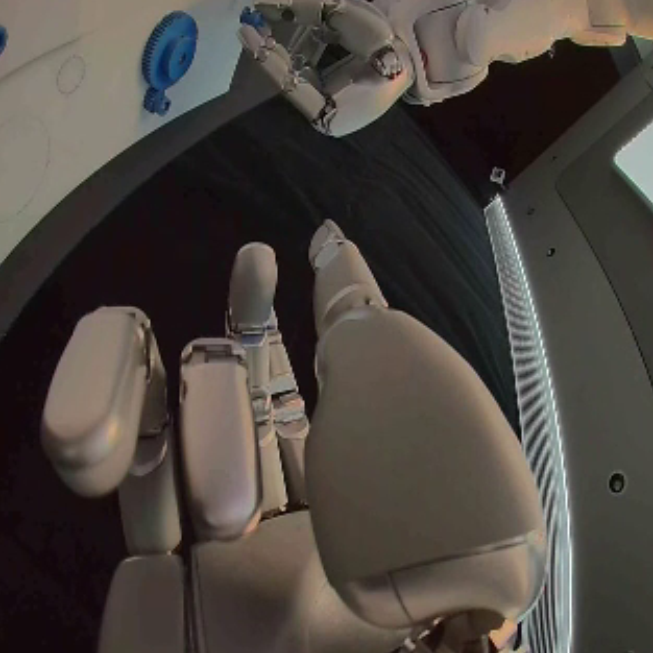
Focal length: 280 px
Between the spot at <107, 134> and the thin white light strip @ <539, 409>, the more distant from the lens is the thin white light strip @ <539, 409>.
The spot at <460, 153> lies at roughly 2.4 meters from the camera.
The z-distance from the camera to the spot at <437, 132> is 2.3 meters.
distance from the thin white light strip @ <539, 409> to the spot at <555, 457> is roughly 0.3 meters
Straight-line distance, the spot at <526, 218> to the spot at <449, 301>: 1.4 meters.
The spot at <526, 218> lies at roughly 2.0 meters from the camera.
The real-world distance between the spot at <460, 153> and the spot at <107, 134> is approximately 2.9 meters.
